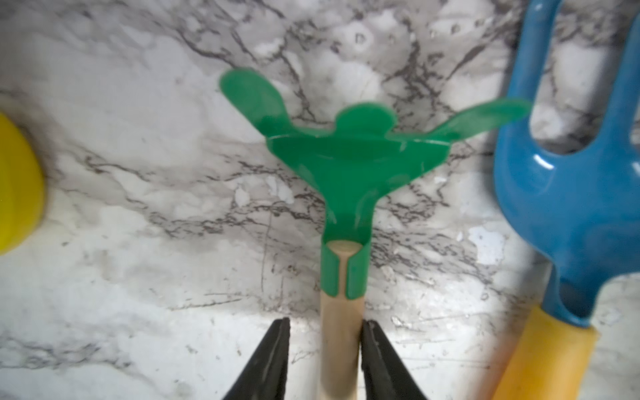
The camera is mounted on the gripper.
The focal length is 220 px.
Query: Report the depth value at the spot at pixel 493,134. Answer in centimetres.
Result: Its depth is about 8.5 centimetres.
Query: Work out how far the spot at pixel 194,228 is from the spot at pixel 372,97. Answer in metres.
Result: Around 0.094 metres, point to point.
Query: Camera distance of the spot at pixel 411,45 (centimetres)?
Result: Close to 8.2 centimetres.
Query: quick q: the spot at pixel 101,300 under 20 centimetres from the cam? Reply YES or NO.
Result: YES.
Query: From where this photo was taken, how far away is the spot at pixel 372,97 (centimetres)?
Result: About 8.7 centimetres from the camera.
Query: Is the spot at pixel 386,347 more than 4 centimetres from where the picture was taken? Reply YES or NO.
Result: YES.
